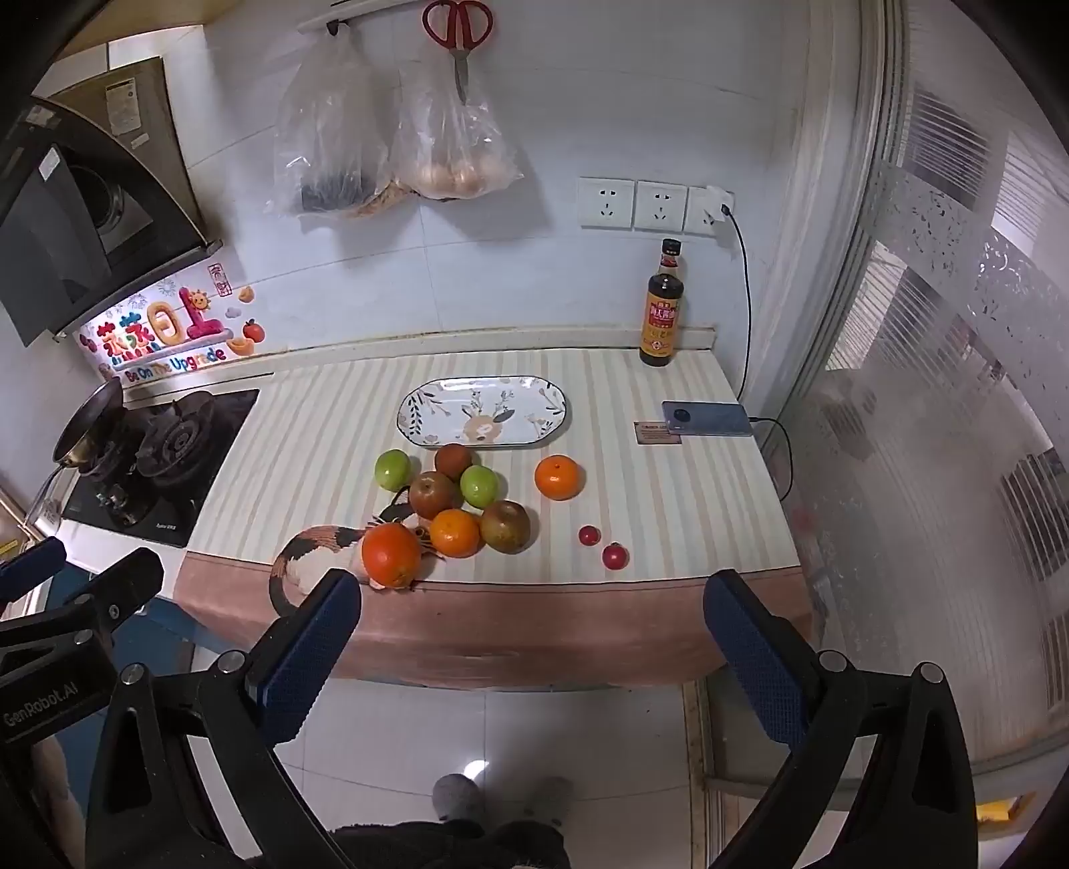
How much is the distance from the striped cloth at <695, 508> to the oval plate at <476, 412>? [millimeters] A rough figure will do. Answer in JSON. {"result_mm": 378}
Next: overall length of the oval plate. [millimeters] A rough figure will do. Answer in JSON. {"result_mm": 279}
